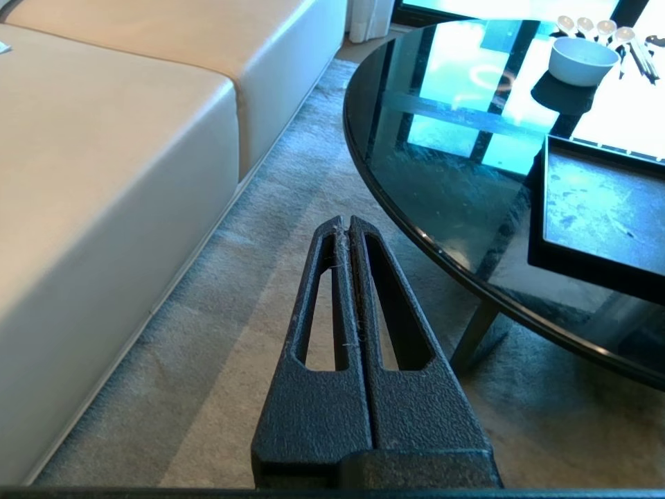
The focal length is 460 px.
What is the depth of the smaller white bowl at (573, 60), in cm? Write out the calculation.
Real size ≈ 10.2 cm
Edge pixels: (551, 55), (610, 69)
Size in pixels = √((610 − 551)² + (69 − 55)²) = 61 px
Distance = focal length × real size ÷ size in pixels = 460 × 10.2 ÷ 61 = 76.9 cm
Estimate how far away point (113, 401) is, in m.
0.817
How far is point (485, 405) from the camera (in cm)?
85.3
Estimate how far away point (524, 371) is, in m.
0.903
